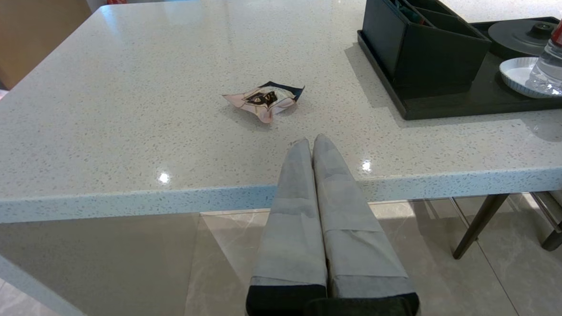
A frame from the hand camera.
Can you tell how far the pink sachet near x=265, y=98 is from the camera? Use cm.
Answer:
39
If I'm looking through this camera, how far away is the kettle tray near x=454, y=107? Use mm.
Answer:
372
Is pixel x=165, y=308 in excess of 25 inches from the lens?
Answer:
yes
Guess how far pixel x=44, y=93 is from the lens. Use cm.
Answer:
44
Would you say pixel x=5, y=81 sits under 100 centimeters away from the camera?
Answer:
no
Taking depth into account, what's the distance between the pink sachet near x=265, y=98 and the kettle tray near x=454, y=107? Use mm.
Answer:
231
